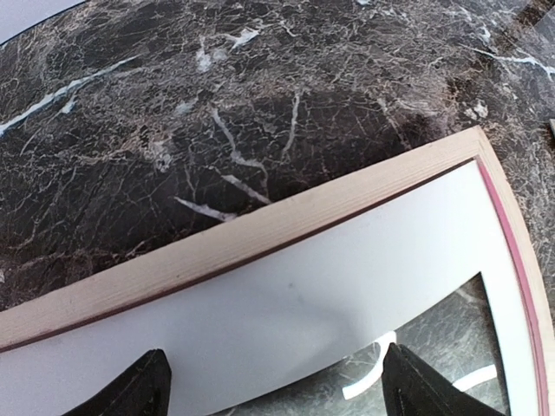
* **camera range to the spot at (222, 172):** 127 millimeters.
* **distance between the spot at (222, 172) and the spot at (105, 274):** 64 millimeters.
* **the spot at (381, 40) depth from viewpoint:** 159 millimeters.
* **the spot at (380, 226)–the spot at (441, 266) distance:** 38 millimeters.
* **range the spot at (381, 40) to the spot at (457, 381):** 203 millimeters.
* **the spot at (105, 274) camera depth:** 96 millimeters.
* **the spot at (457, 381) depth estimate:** 114 millimeters.
